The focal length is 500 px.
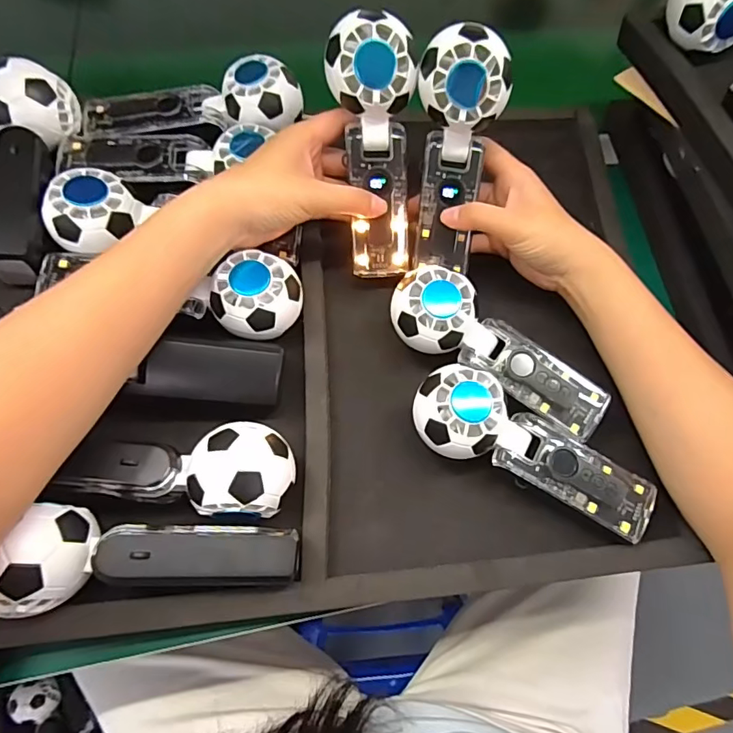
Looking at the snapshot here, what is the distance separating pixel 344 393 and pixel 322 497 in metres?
0.083

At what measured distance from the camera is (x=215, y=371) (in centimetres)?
35.5

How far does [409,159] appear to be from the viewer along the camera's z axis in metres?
0.384

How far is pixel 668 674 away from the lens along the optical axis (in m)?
0.487

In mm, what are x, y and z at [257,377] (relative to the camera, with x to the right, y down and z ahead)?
(-74, 8, 360)

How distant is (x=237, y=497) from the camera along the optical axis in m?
0.300

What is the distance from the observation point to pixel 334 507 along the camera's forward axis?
35.5cm

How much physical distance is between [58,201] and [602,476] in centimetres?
41.8

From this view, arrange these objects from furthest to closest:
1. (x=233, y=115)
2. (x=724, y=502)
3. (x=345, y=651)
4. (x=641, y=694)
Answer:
1. (x=345, y=651)
2. (x=641, y=694)
3. (x=233, y=115)
4. (x=724, y=502)

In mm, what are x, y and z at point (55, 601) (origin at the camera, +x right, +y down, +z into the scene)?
(-168, 130, 290)

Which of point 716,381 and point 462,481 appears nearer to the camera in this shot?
point 716,381

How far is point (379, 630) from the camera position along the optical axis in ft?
3.044

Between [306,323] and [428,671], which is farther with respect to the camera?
[428,671]

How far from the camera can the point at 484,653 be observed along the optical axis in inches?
20.41

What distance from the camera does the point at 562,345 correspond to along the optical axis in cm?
39.3

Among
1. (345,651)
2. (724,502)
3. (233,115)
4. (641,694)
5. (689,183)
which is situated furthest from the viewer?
(345,651)

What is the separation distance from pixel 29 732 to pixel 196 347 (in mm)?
837

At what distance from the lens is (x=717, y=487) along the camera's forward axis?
0.955 ft

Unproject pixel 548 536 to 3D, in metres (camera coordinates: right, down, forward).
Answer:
(0.127, 0.119, 0.333)

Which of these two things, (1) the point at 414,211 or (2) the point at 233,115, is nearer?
(1) the point at 414,211

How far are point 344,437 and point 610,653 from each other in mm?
378

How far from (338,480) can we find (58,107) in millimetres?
361

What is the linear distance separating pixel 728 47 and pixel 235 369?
0.459 m
